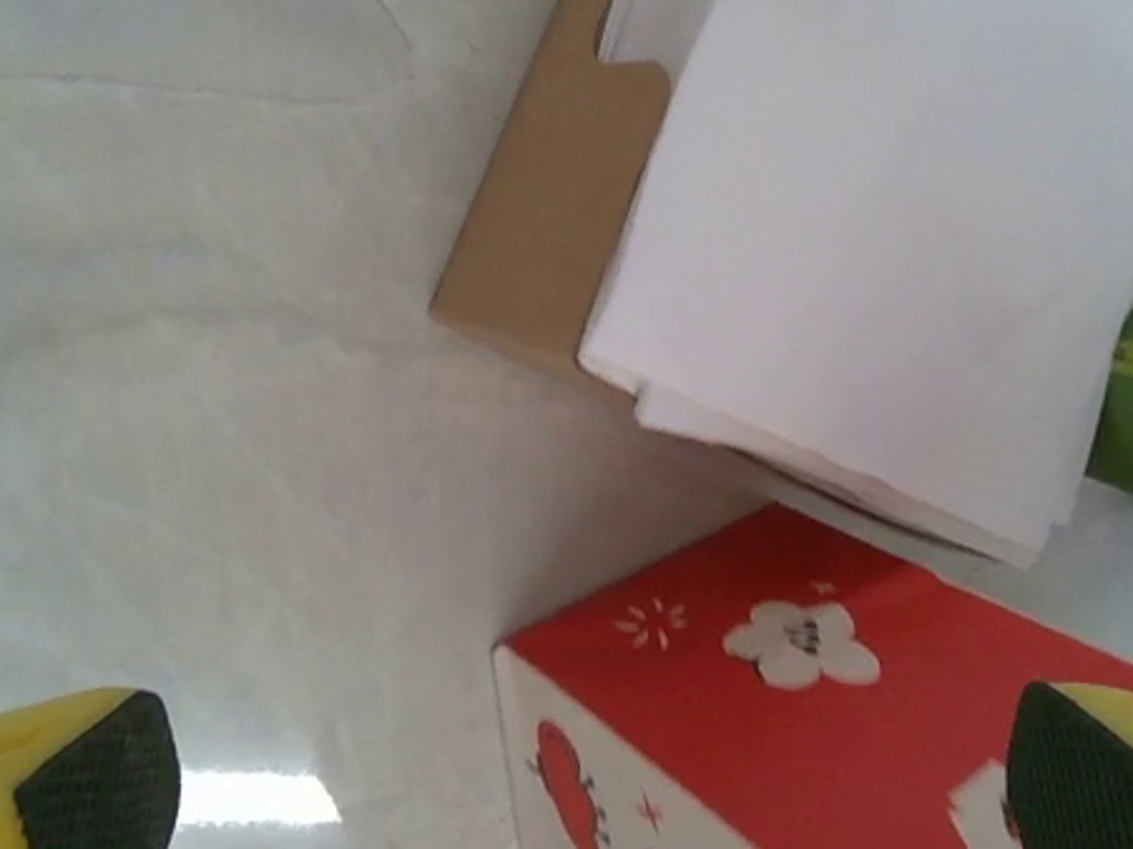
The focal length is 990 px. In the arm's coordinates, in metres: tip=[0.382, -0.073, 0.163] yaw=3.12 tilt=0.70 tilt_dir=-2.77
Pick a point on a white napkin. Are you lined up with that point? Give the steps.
White napkin: pixel (963, 46)
Where the gripper would land if lowered straight down: (161, 428)
Gap right in the image: about 0.171 m
Gap up in the image: about 0.080 m
Image right, in the arm's axes = (cos(yaw), sin(yaw)) = (cos(3.12), sin(3.12)) = (-1.000, 0.022)
Image up, in the arm's axes = (-sin(yaw), cos(yaw)) = (-0.022, -1.000)
Move = gap right * image right + gap up * image up = 0.171 * (-1.000, 0.022) + 0.080 * (-0.022, -1.000) = (-0.173, -0.076) m
Goal = tip + move = (0.382, -0.073) + (-0.173, -0.076) = (0.209, -0.149) m
Length of the move = sqrt((-0.173)^2 + (-0.076)^2) = 0.189 m
Lined up (within 0.02 m)? 0.189 >= 0.02, so no
